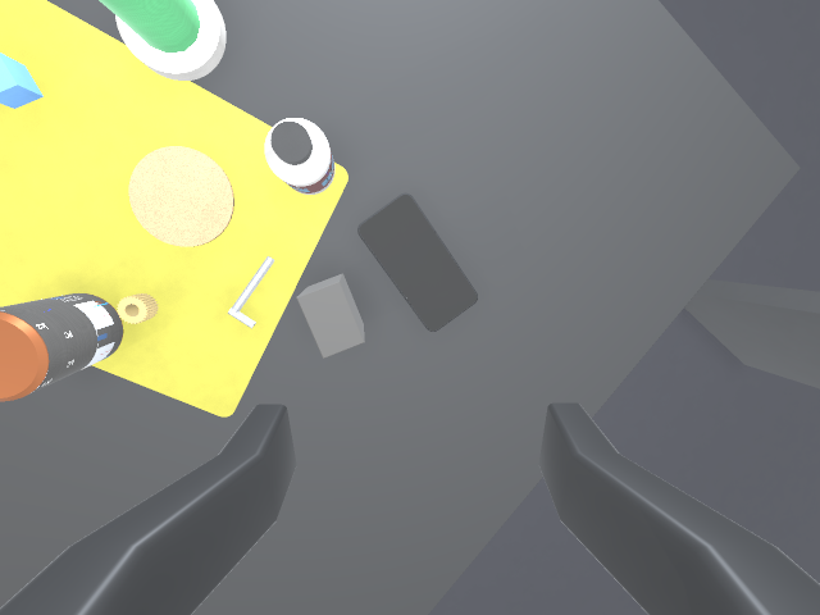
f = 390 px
1. How far is the fingertip position from the phone? Roughly is fine.
34 cm.
2. How far should I advance the hand so its fingertips are level with the bottle? Roughly is fine.
24 cm.
3. What is the distance that the fingertips are from the hex key? Roughly is fine.
36 cm.
4. Estimate the left/right move needed to align the gripper with the can. Roughly is fine.
Left 30 cm.
5. Give the end-effector-frame move to the coaster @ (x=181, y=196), all three parts. Roughly is fine.
Left 24 cm, up 2 cm, forward 32 cm.
